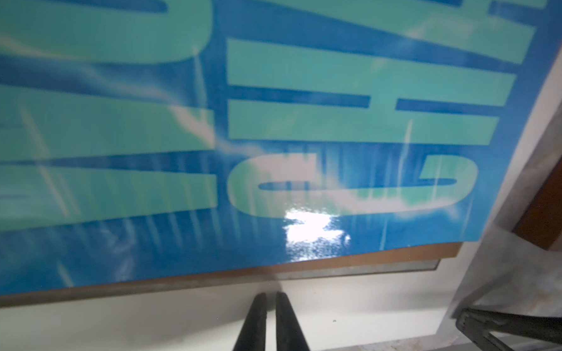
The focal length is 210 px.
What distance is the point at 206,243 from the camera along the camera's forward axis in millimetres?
69

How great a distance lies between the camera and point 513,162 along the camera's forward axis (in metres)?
0.096

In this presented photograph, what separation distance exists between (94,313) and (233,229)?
0.180ft

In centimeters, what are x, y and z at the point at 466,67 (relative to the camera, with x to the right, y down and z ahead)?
(6.0, -3.3, 7.2)

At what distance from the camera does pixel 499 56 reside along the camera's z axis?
0.241 ft

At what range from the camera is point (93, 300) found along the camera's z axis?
6.6 centimetres

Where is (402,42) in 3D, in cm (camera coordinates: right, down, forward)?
(3.5, -3.6, 6.3)

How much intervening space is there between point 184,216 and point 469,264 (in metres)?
0.148

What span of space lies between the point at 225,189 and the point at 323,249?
46mm

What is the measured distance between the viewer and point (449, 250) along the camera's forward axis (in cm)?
10.8

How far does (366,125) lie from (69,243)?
9.5 cm

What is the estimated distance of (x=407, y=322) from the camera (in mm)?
124

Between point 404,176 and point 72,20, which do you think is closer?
point 72,20

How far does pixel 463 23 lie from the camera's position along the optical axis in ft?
0.217

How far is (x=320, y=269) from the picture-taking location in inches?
3.46

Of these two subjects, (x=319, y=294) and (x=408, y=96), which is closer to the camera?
(x=408, y=96)

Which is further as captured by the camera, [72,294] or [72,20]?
[72,294]

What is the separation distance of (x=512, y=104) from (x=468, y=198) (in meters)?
0.037

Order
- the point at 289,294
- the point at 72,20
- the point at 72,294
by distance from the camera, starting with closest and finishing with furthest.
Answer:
the point at 72,20, the point at 72,294, the point at 289,294

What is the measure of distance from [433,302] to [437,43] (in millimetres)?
128

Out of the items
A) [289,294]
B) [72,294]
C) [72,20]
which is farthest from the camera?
[289,294]

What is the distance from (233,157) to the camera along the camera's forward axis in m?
0.061

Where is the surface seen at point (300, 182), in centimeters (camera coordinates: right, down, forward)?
(0.6, 0.2, 7.0)
